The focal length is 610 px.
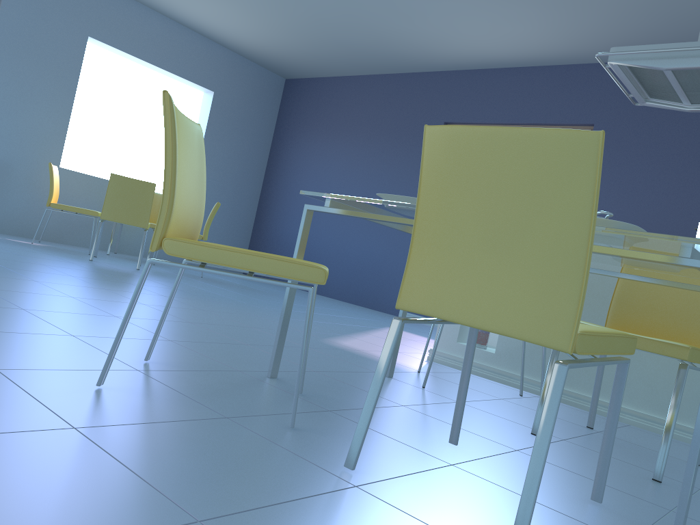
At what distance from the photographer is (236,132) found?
7.17m

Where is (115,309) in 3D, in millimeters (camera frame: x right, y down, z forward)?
(-997, 199, 2574)

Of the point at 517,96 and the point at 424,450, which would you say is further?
the point at 517,96

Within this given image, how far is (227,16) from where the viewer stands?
5.87 m

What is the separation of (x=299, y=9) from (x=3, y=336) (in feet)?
14.5

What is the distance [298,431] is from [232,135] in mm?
6173

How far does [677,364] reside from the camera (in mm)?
2444

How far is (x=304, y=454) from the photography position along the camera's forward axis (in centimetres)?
124

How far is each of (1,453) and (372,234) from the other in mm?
5516

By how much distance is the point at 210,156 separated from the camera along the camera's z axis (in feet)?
22.8

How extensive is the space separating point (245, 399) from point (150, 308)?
142 centimetres

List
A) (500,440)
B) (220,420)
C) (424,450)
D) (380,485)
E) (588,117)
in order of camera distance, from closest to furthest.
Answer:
(380,485), (220,420), (424,450), (500,440), (588,117)

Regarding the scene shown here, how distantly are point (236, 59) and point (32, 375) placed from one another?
6235 mm

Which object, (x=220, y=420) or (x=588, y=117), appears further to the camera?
(x=588, y=117)

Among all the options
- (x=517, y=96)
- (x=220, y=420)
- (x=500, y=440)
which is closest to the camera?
(x=220, y=420)

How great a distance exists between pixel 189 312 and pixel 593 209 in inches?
92.5

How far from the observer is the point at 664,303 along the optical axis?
207 centimetres

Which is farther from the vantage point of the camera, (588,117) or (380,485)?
(588,117)

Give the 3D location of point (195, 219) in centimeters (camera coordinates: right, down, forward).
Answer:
(-43, -12, 167)

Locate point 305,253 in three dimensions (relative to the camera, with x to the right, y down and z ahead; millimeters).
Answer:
(-513, -98, 6941)

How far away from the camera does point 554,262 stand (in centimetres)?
104

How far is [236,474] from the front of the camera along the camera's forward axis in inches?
41.4

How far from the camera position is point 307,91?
7308 mm
